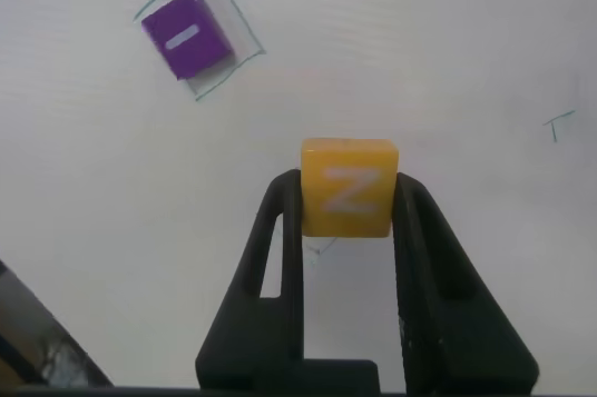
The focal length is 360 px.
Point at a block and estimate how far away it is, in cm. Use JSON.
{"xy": [348, 170], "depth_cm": 11.0}
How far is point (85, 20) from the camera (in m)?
0.178
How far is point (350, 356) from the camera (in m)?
0.250
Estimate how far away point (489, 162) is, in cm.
20.9
